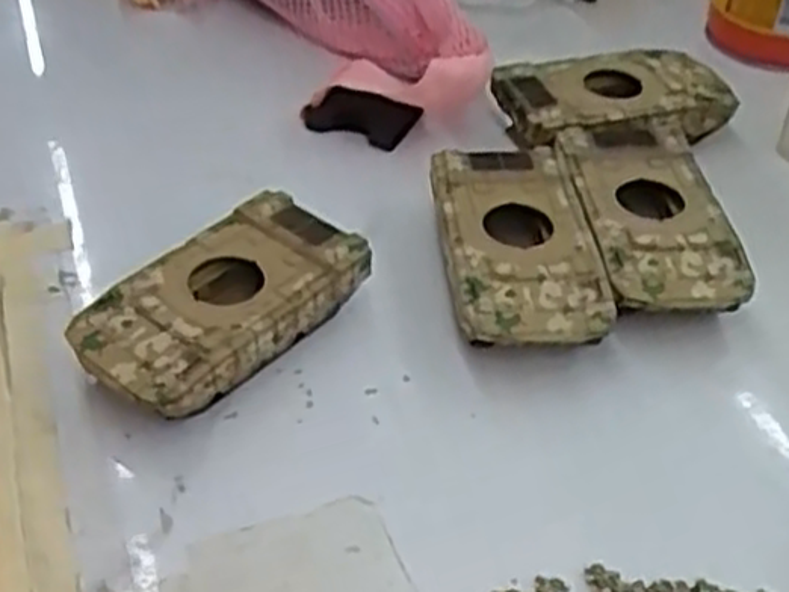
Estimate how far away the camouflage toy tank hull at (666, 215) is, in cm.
39.5
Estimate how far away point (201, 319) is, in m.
0.339
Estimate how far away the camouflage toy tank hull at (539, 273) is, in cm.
37.7
